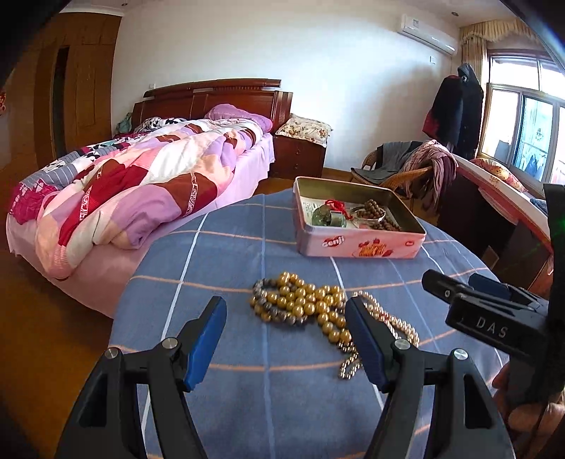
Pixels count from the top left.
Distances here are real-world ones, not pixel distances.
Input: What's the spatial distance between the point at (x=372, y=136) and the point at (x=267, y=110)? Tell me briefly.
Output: roughly 120.9cm
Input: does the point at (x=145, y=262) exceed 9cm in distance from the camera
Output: Yes
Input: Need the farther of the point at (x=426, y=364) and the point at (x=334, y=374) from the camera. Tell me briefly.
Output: Probably the point at (x=334, y=374).
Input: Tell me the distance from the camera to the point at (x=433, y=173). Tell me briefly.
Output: 91.7cm.
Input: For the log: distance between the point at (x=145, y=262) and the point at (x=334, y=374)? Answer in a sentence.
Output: It's about 23.3cm.
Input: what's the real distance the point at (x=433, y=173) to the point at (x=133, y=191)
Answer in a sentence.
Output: I get 129.3cm.
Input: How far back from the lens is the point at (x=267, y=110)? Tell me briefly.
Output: Approximately 190.0cm.
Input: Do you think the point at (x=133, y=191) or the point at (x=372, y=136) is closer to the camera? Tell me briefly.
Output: The point at (x=133, y=191).
